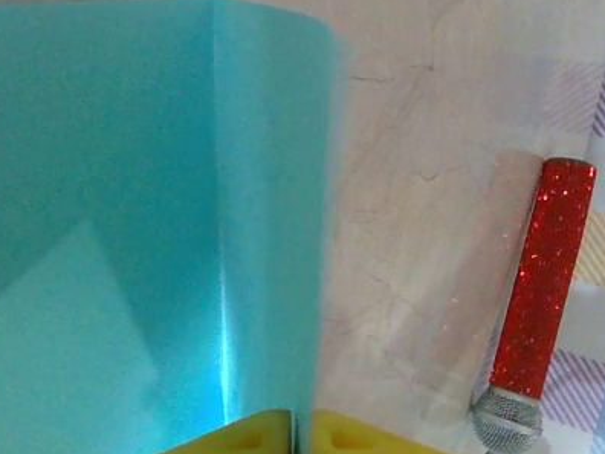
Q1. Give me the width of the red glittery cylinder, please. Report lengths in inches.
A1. 1.5

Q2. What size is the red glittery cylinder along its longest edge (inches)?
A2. 7.3

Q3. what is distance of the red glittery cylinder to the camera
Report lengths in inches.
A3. 18.1

